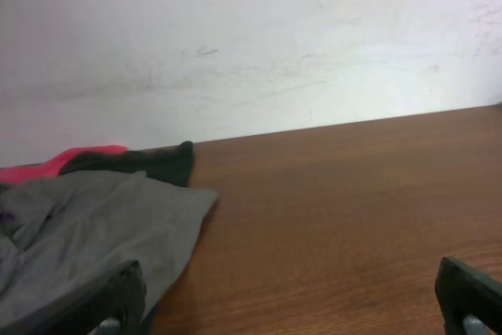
The grey cloth at pixel (x=85, y=220): nearer than 60 centimetres to the end effector's fingertips? Answer in JSON. Answer: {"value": true}
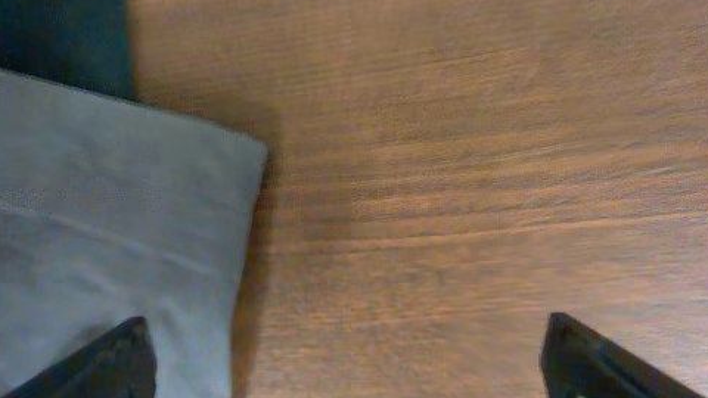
The grey cloth at pixel (x=67, y=195): nearer than 6 centimetres to the end effector's fingertips? Answer in JSON. Answer: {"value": false}
